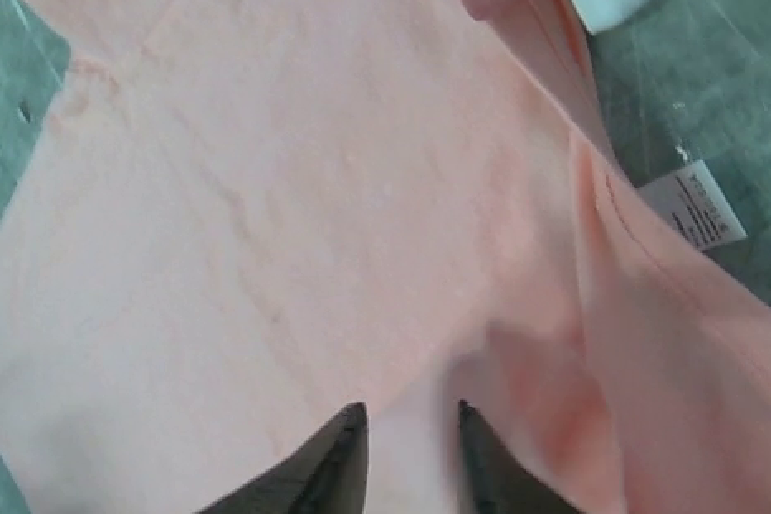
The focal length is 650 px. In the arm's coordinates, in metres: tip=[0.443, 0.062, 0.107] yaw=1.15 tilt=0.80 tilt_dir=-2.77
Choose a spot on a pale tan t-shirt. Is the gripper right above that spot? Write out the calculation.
Pale tan t-shirt: at (311, 192)
Where the gripper would land: (576, 322)
Error right in the picture: about -0.122 m
Error up in the picture: about 0.033 m
Picture right, in the arm's axes = (cos(yaw), sin(yaw)) = (cos(1.15), sin(1.15)) = (0.408, 0.913)
Picture up, in the arm's axes = (-sin(yaw), cos(yaw)) = (-0.913, 0.408)
Move = error right * picture right + error up * picture up = -0.122 * (0.408, 0.913) + 0.033 * (-0.913, 0.408) = (-0.080, -0.098) m
New position = tip + move = (0.443, 0.062) + (-0.080, -0.098) = (0.363, -0.036) m
Distance to move = sqrt((-0.080)^2 + (-0.098)^2) = 0.127 m
Lined up (within 0.02 m)? 0.127 >= 0.02, so no
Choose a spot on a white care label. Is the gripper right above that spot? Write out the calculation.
White care label: at (687, 197)
Where the gripper would land: (576, 322)
Error right in the picture: about 0.029 m
Error up in the picture: about 0.043 m
Picture right, in the arm's axes = (cos(yaw), sin(yaw)) = (cos(1.15), sin(1.15)) = (0.408, 0.913)
Picture up, in the arm's axes = (-sin(yaw), cos(yaw)) = (-0.913, 0.408)
Move = error right * picture right + error up * picture up = 0.029 * (0.408, 0.913) + 0.043 * (-0.913, 0.408) = (-0.027, 0.044) m
New position = tip + move = (0.443, 0.062) + (-0.027, 0.044) = (0.416, 0.106) m
Distance to move = sqrt((-0.027)^2 + 0.044^2) = 0.052 m
Lined up (within 0.02 m)? 0.052 >= 0.02, so no
